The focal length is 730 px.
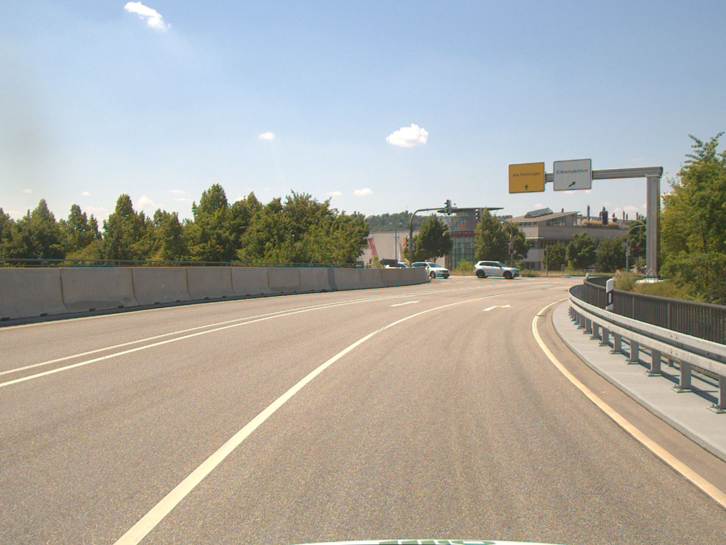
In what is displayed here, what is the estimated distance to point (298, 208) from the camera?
5955 cm

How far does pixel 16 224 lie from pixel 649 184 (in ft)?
205

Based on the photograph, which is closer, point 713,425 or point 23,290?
point 713,425

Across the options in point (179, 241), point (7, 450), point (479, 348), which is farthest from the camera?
point (179, 241)

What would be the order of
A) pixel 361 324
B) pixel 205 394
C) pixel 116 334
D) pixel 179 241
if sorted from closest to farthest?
pixel 205 394 → pixel 116 334 → pixel 361 324 → pixel 179 241

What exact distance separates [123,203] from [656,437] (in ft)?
246

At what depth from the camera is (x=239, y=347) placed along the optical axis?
45.4 ft

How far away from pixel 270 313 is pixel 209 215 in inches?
1993

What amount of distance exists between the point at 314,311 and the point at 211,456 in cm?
1779

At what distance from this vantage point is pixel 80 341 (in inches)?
559

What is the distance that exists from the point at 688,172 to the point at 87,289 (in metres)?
31.2

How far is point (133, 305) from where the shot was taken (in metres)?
22.2

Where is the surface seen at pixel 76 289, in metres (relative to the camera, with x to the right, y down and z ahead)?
(-7.53, 0.41, 19.66)

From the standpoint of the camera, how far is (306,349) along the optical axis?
13.8 m

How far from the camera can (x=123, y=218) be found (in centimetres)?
7577

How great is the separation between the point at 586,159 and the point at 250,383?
44466mm

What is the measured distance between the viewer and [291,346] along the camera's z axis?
1415 centimetres

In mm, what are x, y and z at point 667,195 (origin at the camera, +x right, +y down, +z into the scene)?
(20515, -4949, 48455)

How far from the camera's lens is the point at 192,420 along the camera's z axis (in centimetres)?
743

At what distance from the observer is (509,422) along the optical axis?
7.55m

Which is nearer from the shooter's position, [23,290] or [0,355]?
[0,355]

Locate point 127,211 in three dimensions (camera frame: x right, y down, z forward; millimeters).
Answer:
(-24164, -5927, 76441)

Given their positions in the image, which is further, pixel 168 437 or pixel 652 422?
pixel 652 422
